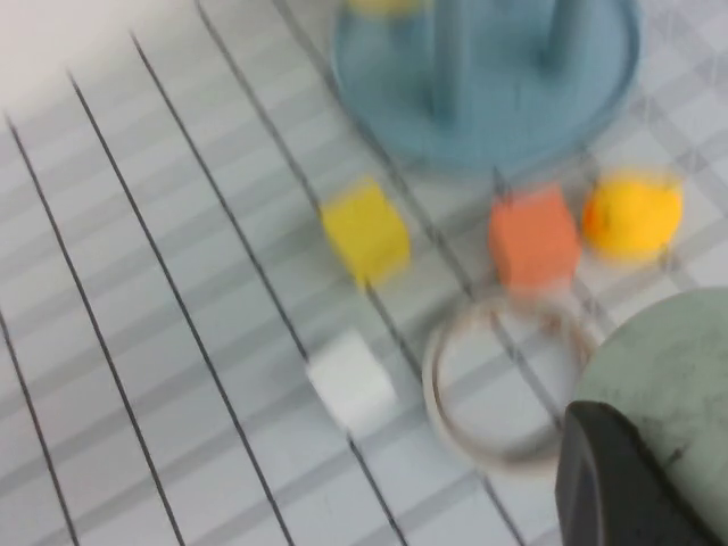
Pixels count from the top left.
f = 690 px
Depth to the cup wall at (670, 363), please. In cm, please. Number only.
10.8
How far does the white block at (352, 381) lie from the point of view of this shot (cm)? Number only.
34.2
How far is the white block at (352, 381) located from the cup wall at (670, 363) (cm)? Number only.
24.3
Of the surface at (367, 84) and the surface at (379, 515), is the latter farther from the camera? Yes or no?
no
